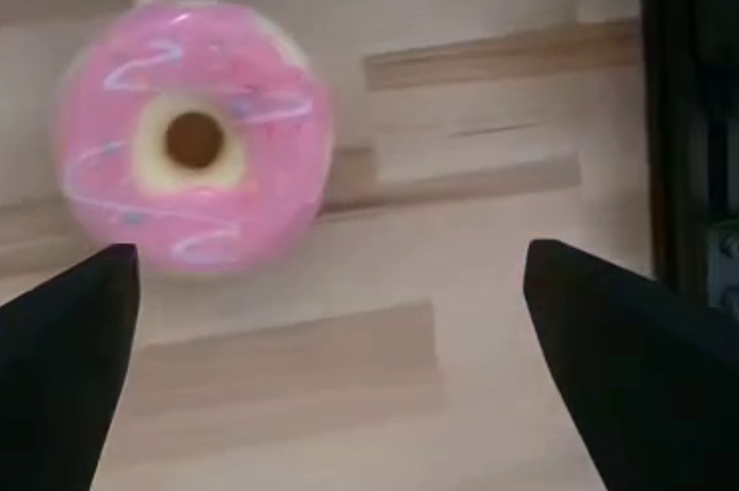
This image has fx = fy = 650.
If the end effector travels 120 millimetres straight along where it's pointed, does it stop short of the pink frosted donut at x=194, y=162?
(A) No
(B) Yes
(A) No
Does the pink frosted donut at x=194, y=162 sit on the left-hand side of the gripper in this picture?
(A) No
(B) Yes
(B) Yes
